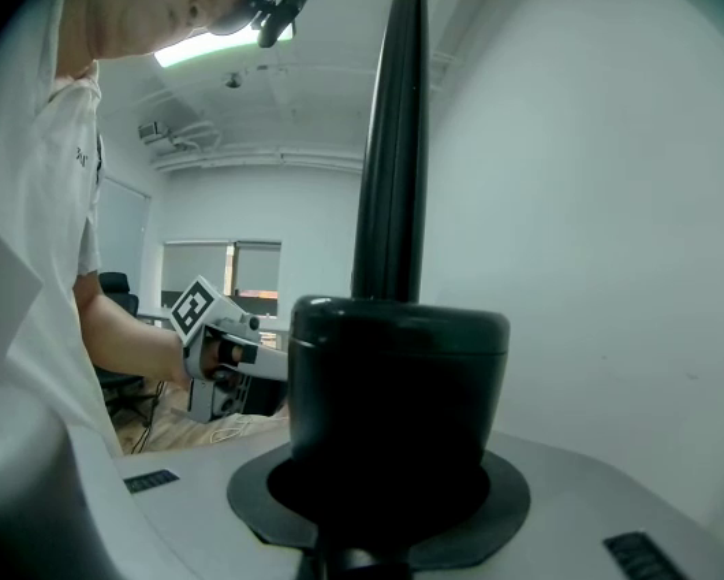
depth of the spot at (269,283)
(in centimeters) Answer: 274.0 cm
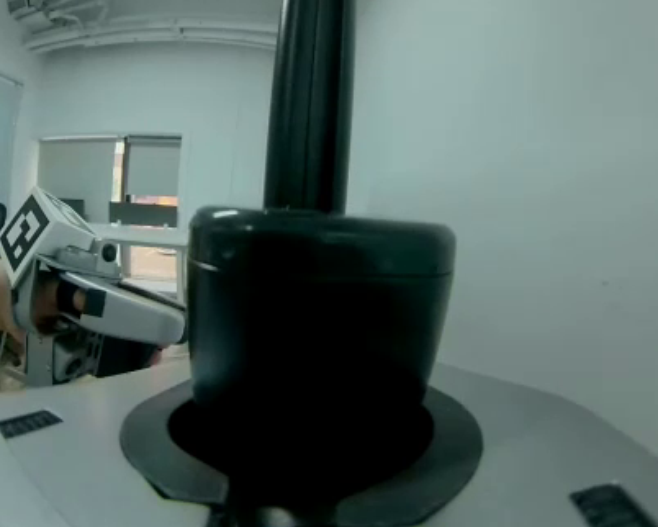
depth of the spot at (249,108)
(in centimeters) Answer: 223.6 cm
